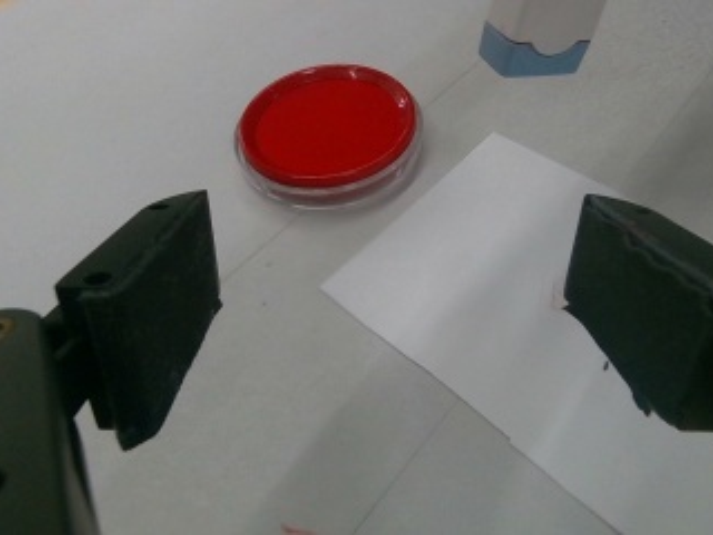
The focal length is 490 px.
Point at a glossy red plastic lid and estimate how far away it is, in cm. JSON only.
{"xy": [330, 123], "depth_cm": 20.7}
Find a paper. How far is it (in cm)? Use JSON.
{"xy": [448, 284], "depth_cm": 17.0}
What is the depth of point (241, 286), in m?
0.178
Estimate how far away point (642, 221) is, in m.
0.072
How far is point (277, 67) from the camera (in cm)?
25.6
